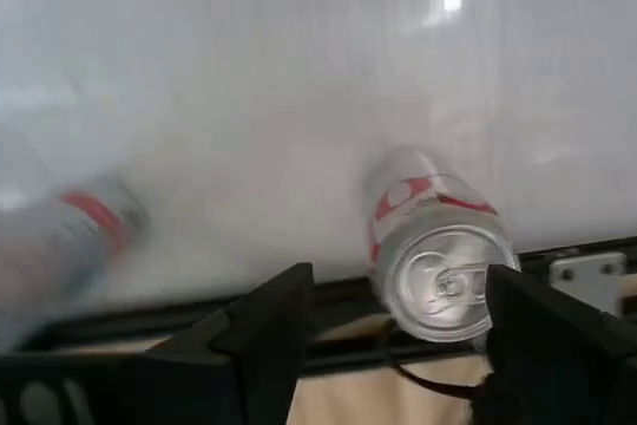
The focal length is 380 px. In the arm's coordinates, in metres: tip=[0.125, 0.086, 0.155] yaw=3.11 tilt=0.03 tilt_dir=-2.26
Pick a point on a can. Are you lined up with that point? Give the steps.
Can: pixel (437, 237)
Spot straight below the gripper: (380, 196)
Error right in the picture ~ 0.020 m
Error up in the picture ~ -0.005 m
Picture right, in the arm's axes = (cos(yaw), sin(yaw)) = (cos(3.11), sin(3.11)) = (-1.000, 0.032)
Picture up, in the arm's axes = (-sin(yaw), cos(yaw)) = (-0.032, -1.000)
Move = error right * picture right + error up * picture up = 0.020 * (-1.000, 0.032) + (-0.005) * (-0.032, -1.000) = (-0.020, 0.006) m
Target = tip + move = (0.125, 0.086) + (-0.020, 0.006) = (0.105, 0.092) m
Distance to move = sqrt((-0.020)**2 + 0.006**2) = 0.021 m
Lined up (within 0.02 m)? 0.021 >= 0.02, so no
